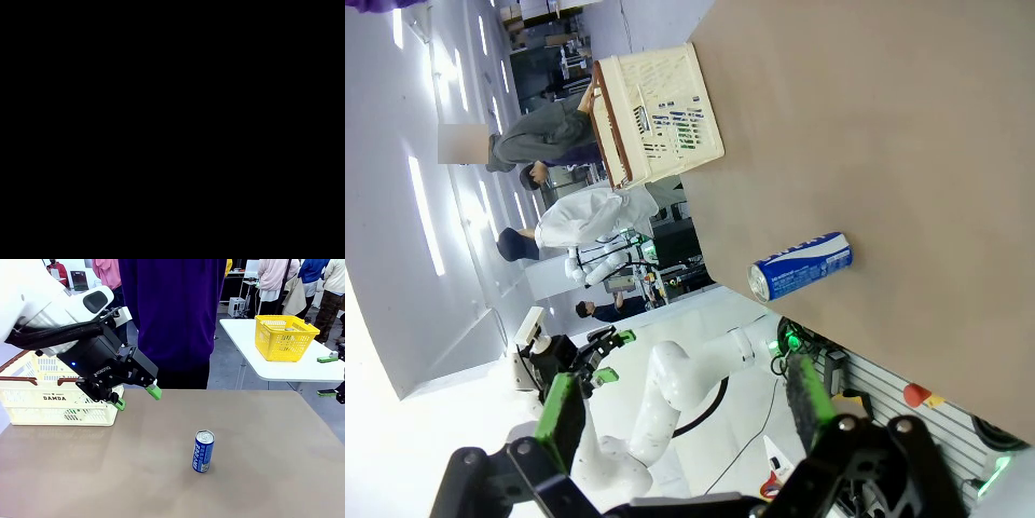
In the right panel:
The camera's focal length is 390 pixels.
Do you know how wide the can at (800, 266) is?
5.2 centimetres.
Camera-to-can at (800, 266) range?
46.0 centimetres.
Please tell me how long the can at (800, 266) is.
14.0 centimetres.
